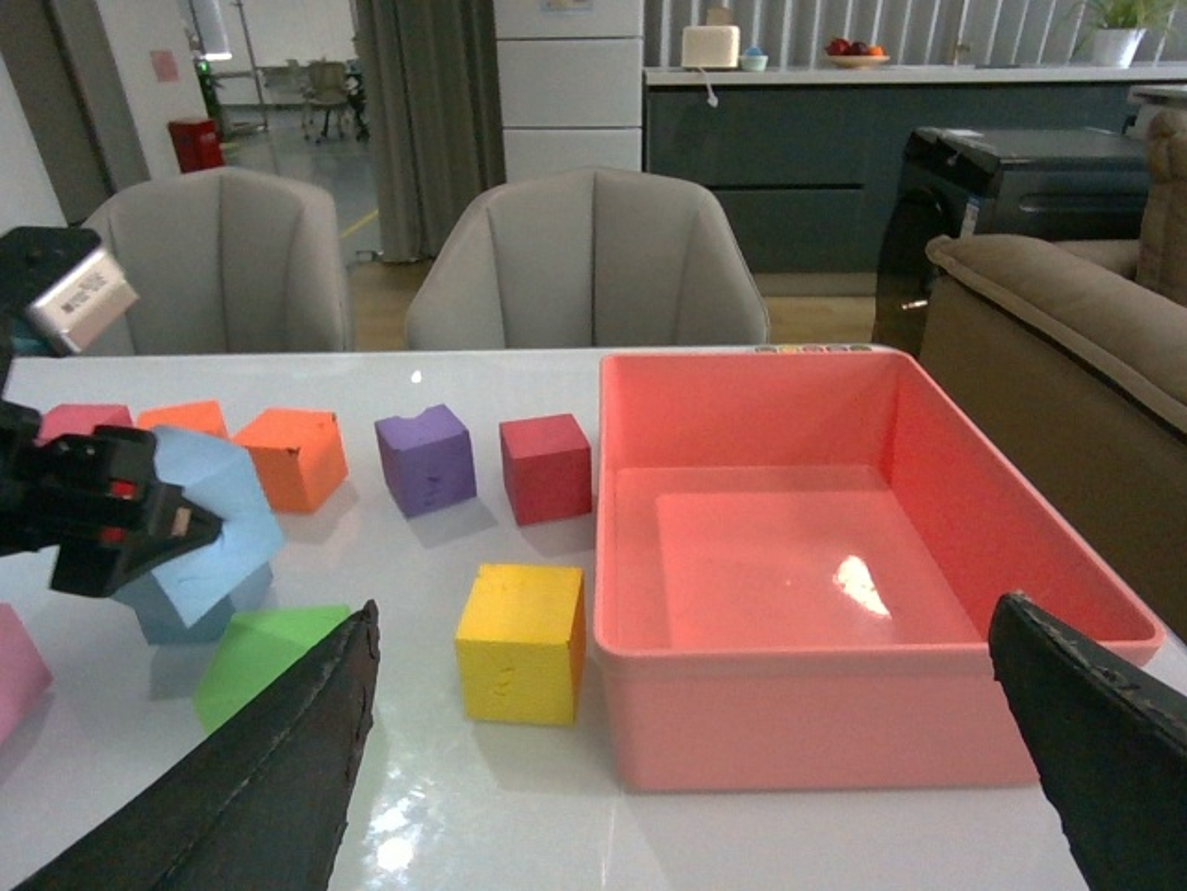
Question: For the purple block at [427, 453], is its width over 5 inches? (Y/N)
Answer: N

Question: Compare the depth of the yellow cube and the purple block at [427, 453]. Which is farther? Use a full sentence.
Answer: Looking at the yellow cube and the purple block at [427, 453], the one further back is the purple block.

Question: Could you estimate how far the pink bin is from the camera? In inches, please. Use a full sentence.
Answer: The distance between the lens and the pink bin is 21.9 inches.

